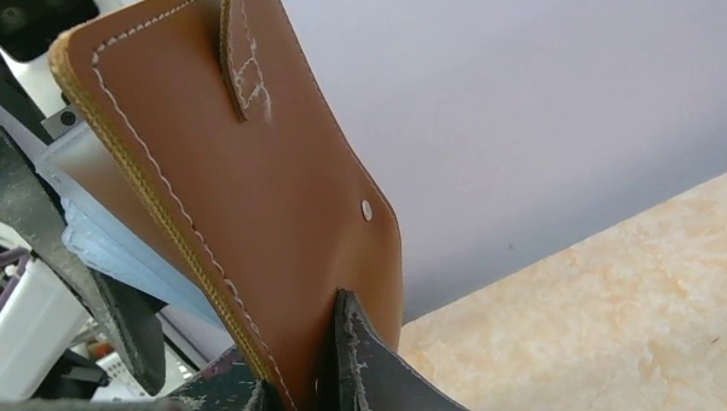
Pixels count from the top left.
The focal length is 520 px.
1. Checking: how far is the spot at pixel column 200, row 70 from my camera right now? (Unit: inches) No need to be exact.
roughly 4 in
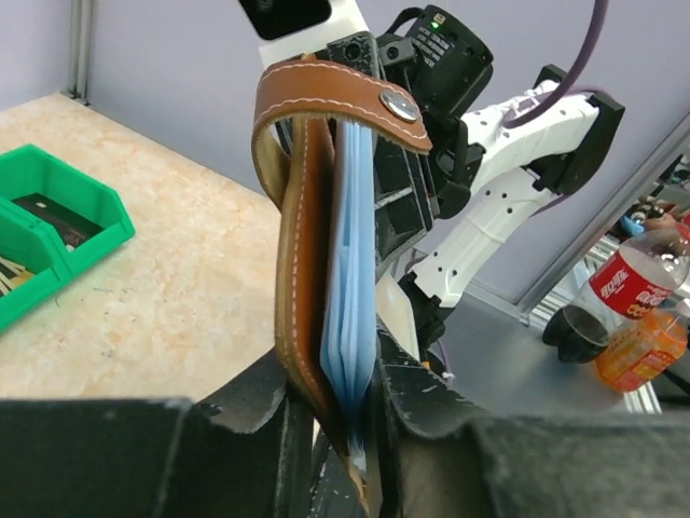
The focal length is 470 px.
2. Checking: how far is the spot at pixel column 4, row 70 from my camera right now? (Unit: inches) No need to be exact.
roughly 30 in
